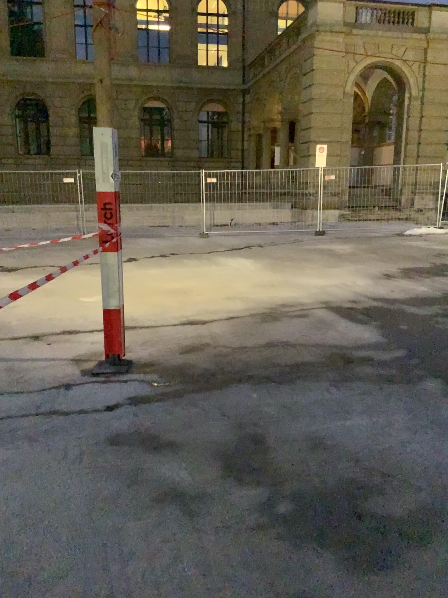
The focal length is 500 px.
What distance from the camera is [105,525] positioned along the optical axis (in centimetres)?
231

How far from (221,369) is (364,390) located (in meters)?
1.20

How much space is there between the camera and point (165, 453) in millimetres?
2930

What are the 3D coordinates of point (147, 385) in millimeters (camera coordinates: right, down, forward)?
(-605, 739, 3941)

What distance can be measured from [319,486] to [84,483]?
125 cm

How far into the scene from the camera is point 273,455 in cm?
287

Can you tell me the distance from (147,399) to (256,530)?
163 cm

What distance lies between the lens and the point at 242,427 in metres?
3.22

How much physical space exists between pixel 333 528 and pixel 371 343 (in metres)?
2.74

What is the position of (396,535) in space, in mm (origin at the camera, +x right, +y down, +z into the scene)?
(771, 1076, 2201)

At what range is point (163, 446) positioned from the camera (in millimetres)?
3012

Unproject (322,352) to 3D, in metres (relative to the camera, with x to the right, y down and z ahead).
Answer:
(0.91, 0.56, 4.57)

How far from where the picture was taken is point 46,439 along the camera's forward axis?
312cm

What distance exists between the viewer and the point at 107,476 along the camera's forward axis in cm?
270

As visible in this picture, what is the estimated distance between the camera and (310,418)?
331 centimetres

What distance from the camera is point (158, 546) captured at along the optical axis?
2170 millimetres

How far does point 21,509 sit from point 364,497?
1.70 m
